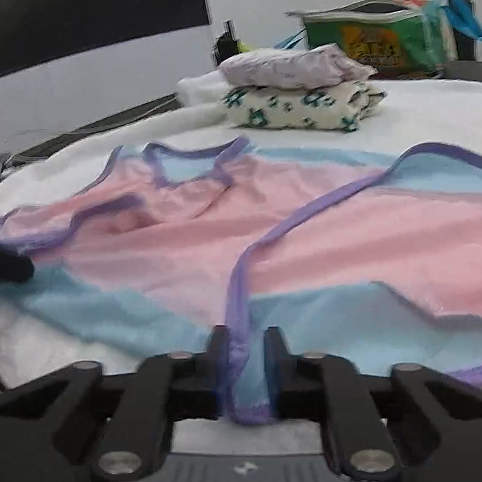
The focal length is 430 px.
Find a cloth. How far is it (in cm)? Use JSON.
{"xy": [340, 106], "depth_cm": 45.6}
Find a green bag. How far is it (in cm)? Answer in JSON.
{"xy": [401, 41], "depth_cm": 70.2}
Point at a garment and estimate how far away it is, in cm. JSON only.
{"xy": [433, 255], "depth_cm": 21.9}
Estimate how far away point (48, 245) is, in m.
0.312
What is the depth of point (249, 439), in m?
0.134
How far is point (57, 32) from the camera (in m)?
1.932
